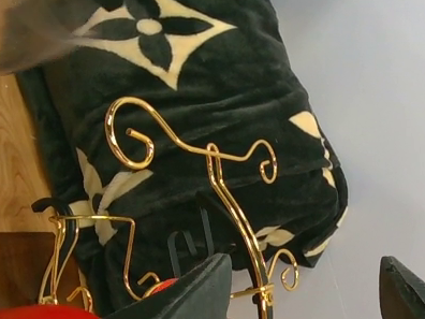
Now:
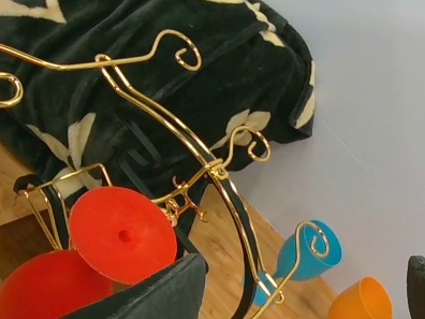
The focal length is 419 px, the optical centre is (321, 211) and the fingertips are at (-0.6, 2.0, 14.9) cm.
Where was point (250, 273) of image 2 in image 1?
out of view
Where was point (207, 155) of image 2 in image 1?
[264, 275]
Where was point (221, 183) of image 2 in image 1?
[267, 308]
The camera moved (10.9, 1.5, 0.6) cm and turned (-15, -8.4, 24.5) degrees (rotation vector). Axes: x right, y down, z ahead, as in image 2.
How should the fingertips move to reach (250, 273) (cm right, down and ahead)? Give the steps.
In image 1: out of view, so can't triangulate
Depth: about 38.8 cm
Right of the camera = (x - centre x) * depth / focal length = (250 - 321) * 38.8 / 419 = -6.6 cm
Down from the camera = (y - centre y) * depth / focal length = (273 - 211) * 38.8 / 419 = 5.7 cm
Offset = (right, down, depth) - fingertips = (-6.6, 5.7, 38.8) - (-0.6, 2.0, 14.9) = (-6.0, 3.7, 23.9) cm
If I closed now, would that point be between the fingertips? no
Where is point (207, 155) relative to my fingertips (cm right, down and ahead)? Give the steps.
In image 1: (264, 275)
Lens distortion: small
Without the rotation = (264, 275) rotated by (15, 8.4, -24.5) degrees = (333, 172)
Parallax in x = 333 - 207 = 126 px
Pixels from centre = 333 - 321 = 12 px
Depth = (focal length * move right - pixels from centre * move ahead) / parallax = (419 * 10.9 - 12 * 0.6) / 126 = (4567.1 - 7.2) / 126 = 4559.9 / 126 = 36.2 cm
Right of the camera = (x - centre x) * depth / focal length = (207 - 321) * 36.2 / 419 = -9.8 cm
Down from the camera = (y - centre y) * depth / focal length = (155 - 211) * 36.2 / 419 = -4.8 cm
Offset = (right, down, depth) - fingertips = (-9.8, -4.8, 36.2) - (-0.6, 2.0, 14.9) = (-9.2, -6.8, 21.3) cm
If I closed now, would that point be between the fingertips? no
